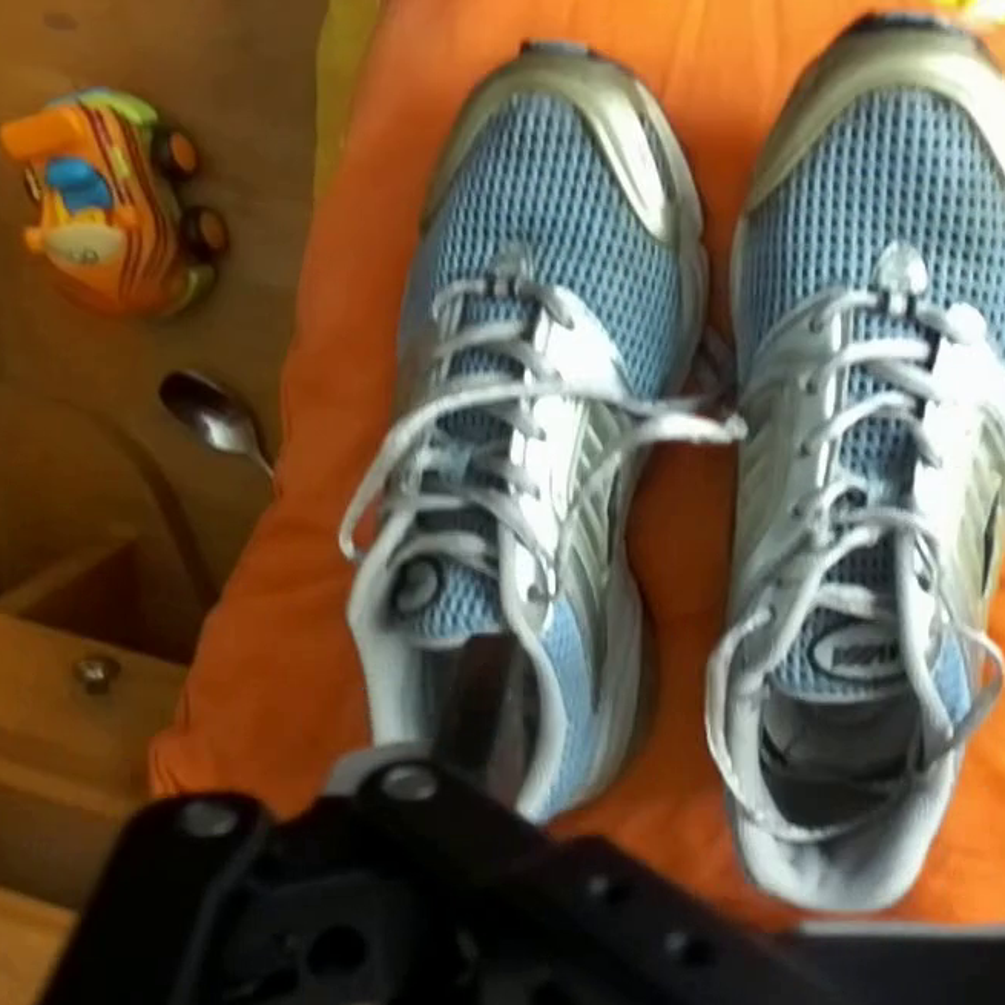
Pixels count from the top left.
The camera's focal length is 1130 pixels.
Measured across, the toy car at (129, 247) comes to 93mm.
The Euclidean distance from the spoon at (198, 401) to the toy car at (129, 247) measures 100mm.
